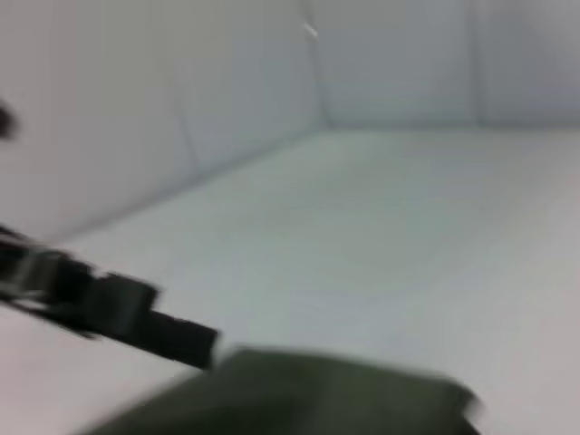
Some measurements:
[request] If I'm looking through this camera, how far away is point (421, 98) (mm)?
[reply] The distance from the camera to point (421, 98) comes out to 1113mm.
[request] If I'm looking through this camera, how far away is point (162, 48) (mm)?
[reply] The distance from the camera to point (162, 48) comes out to 999mm.
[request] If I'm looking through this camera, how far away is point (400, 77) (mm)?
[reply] The distance from the camera to point (400, 77) comes out to 1129mm.
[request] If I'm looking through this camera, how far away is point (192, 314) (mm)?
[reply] The distance from the camera to point (192, 314) comes out to 560mm.
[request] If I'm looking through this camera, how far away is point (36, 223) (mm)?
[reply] The distance from the camera to point (36, 223) comes out to 864mm.
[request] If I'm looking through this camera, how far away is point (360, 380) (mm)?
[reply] The distance from the camera to point (360, 380) comes out to 405mm.
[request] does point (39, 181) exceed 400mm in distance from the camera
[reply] yes
